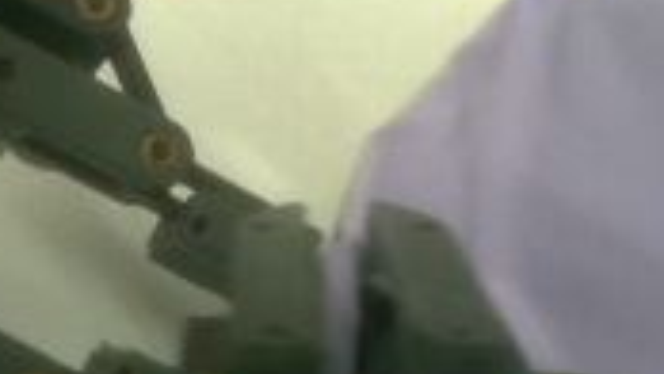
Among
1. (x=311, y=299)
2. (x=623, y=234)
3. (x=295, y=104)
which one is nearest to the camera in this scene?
(x=311, y=299)

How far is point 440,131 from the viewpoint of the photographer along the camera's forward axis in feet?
0.463

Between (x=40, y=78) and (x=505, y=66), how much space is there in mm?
75

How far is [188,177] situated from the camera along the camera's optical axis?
0.414ft

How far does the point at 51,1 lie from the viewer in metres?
0.119

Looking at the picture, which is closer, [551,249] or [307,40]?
[551,249]

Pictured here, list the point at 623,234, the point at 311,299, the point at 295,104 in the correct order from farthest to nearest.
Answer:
the point at 295,104 → the point at 623,234 → the point at 311,299

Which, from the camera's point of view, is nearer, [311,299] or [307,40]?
[311,299]

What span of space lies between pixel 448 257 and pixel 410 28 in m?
0.100

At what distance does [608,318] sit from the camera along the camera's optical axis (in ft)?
0.378

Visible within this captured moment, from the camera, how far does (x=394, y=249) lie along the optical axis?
94mm

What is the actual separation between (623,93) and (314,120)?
0.231ft

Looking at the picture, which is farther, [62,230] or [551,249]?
[62,230]

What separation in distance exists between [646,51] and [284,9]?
0.089m

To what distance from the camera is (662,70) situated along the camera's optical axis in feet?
0.437

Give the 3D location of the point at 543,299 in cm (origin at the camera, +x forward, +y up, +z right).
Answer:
(12.2, -1.6, 3.0)

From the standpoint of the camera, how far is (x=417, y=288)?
0.086 m

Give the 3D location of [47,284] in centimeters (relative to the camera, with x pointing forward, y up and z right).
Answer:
(18.5, -2.2, -6.5)

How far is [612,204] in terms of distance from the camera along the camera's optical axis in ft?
0.396

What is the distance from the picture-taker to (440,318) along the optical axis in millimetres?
80

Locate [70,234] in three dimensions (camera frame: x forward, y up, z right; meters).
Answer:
(0.190, -0.011, -0.061)

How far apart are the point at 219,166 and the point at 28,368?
0.264 ft
